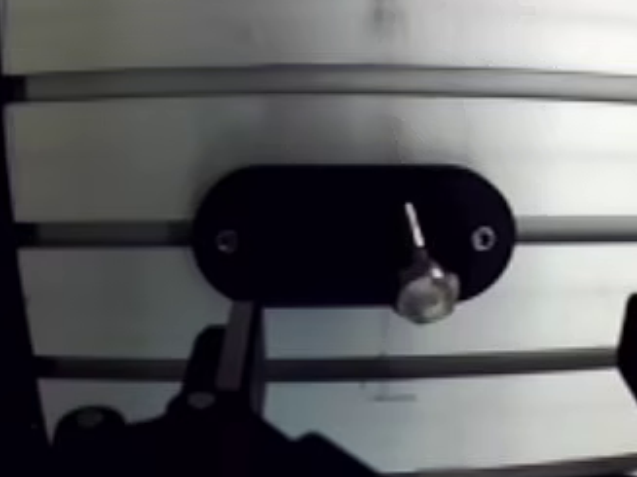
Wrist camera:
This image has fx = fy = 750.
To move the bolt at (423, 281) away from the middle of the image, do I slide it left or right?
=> Right
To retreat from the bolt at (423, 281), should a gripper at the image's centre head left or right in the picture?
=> Left
